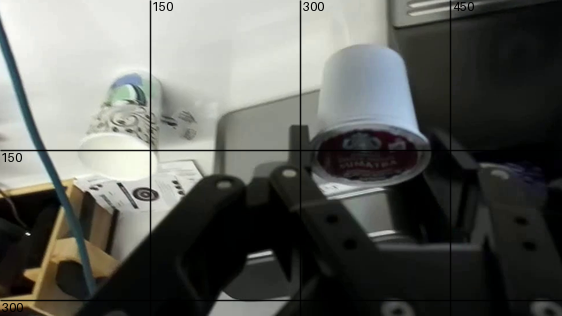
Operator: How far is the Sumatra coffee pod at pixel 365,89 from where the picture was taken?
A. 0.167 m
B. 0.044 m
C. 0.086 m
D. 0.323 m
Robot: A. 0.167 m
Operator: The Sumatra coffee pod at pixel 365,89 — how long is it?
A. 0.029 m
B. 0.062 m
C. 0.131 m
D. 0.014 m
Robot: B. 0.062 m
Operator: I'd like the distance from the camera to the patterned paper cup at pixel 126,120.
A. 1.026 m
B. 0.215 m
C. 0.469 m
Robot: C. 0.469 m
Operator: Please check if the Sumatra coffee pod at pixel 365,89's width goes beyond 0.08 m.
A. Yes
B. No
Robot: B. No
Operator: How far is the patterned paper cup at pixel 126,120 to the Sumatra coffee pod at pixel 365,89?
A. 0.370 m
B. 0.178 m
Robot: A. 0.370 m
